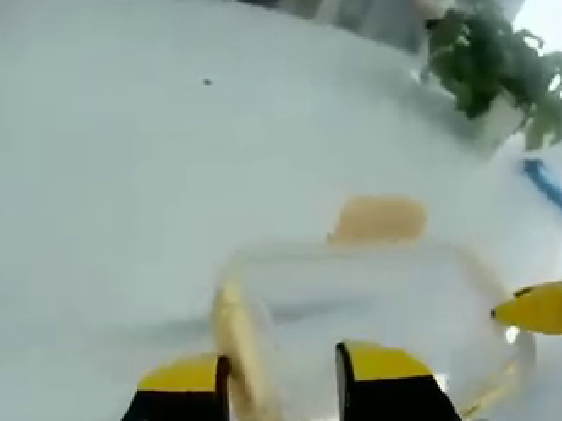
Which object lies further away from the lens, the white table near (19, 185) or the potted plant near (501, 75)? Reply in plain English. Checking the white table near (19, 185) against the potted plant near (501, 75), the farther from the camera turns out to be the potted plant.
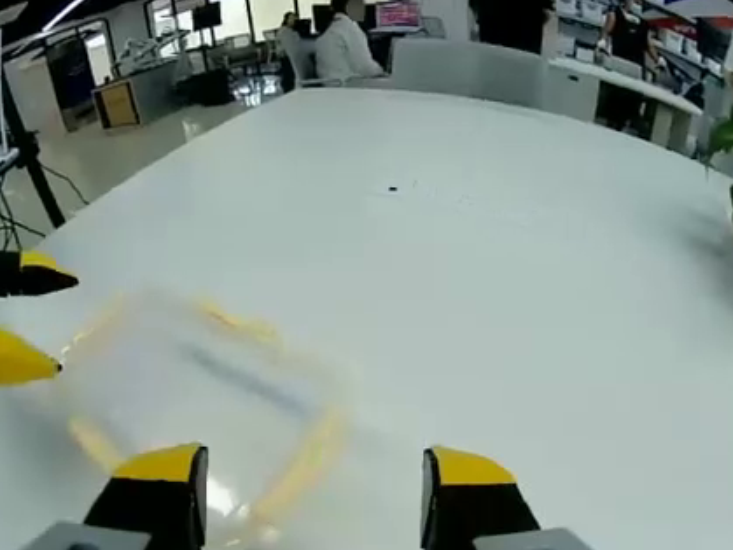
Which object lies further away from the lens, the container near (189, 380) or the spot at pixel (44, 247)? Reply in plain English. Checking the container near (189, 380) against the spot at pixel (44, 247), the farther from the camera turns out to be the spot at pixel (44, 247).
